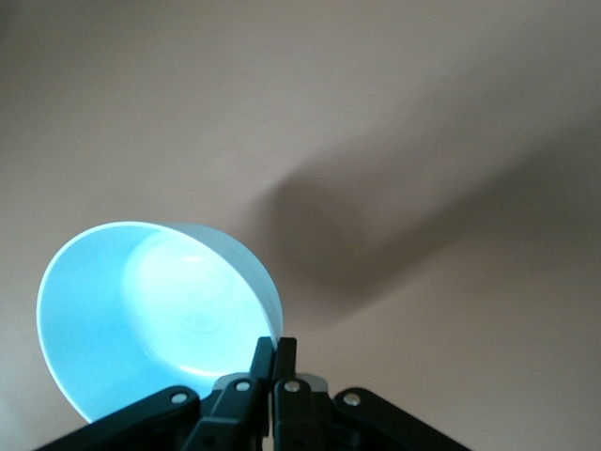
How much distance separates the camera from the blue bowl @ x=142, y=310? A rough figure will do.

206 millimetres.

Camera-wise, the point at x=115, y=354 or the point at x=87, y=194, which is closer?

The point at x=115, y=354.

